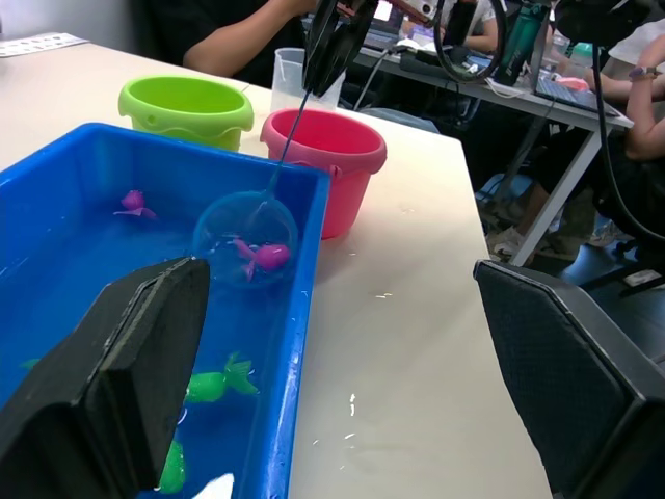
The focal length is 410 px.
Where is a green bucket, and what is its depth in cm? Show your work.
Position in the image: (209, 124)
Edge pixels: (120, 93), (252, 122)
Size in pixels = sqrt((252 - 120)^2 + (122 - 93)^2) = 135 px
Physical size ≈ 11.5 cm
Distance = focal length * physical size / size in pixels = 410 * 11.5 / 135 = 34.9 cm
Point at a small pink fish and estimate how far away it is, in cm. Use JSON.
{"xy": [271, 257], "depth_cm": 30.1}
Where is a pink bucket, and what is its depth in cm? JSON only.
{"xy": [330, 142], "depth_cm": 42.5}
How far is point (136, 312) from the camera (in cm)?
6.6
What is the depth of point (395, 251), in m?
0.408
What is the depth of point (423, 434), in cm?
24.7
